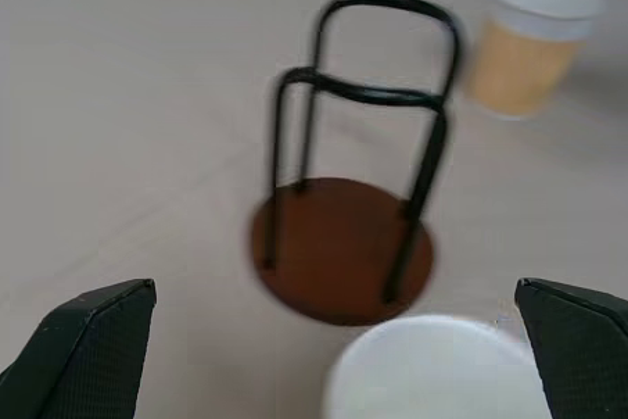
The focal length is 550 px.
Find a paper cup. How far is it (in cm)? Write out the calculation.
Position in the image: (542, 14)
Edges: (482, 35), (574, 55)
Size in pixels = sqrt((574 - 482)^2 + (55 - 35)^2) = 94 px
Physical size ≈ 6.2 cm
Depth = focal length * physical size / size in pixels = 550 * 6.2 / 94 = 36.3 cm
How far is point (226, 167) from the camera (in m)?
0.359
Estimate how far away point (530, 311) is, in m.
0.099
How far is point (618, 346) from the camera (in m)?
0.073
